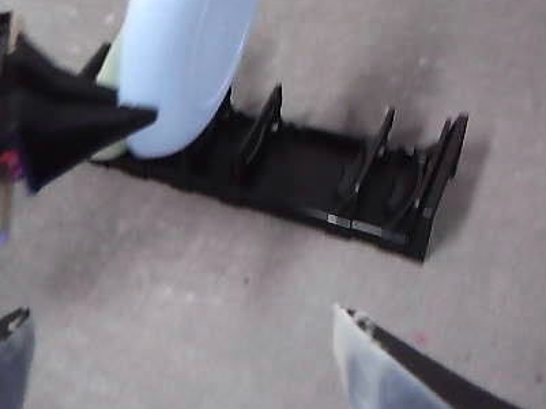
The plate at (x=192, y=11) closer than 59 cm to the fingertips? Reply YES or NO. YES
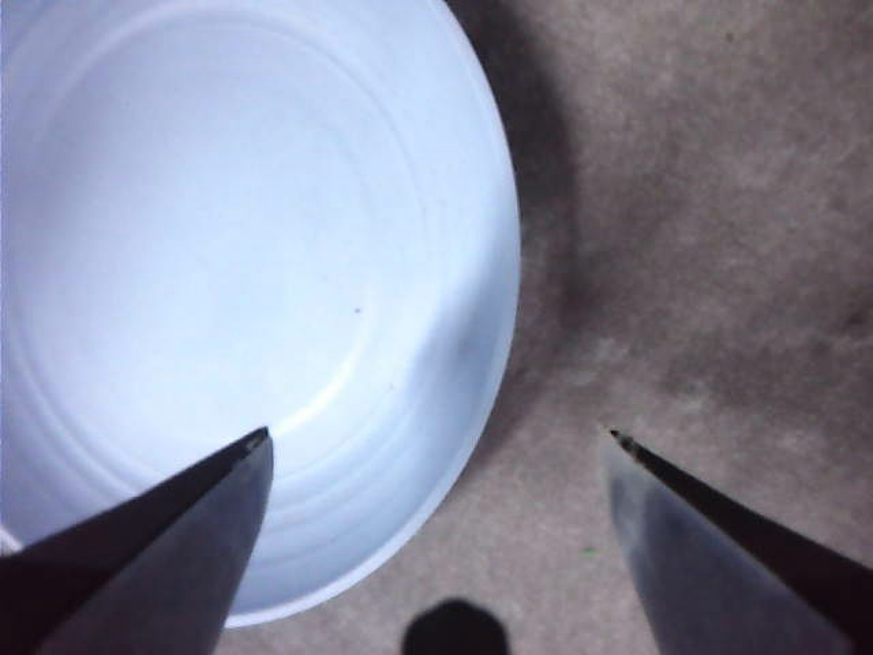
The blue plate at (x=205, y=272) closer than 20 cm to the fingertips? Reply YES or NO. YES
